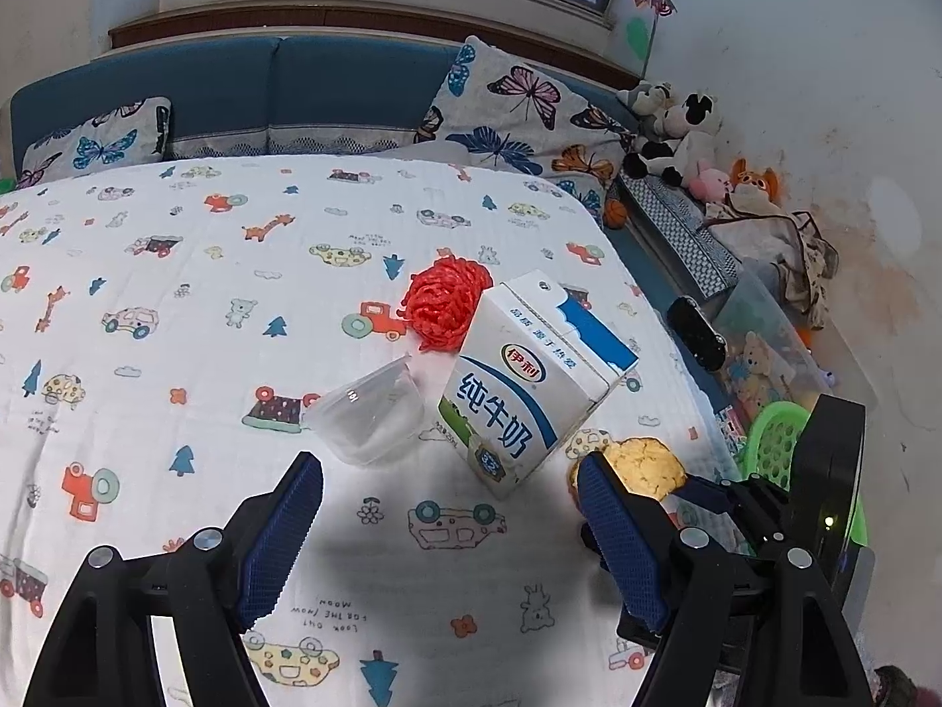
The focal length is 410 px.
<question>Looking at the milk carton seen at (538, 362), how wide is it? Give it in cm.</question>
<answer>6.2 cm</answer>
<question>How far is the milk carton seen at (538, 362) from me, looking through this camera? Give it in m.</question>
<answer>0.155 m</answer>
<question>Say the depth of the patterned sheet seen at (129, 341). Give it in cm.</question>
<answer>22.1 cm</answer>
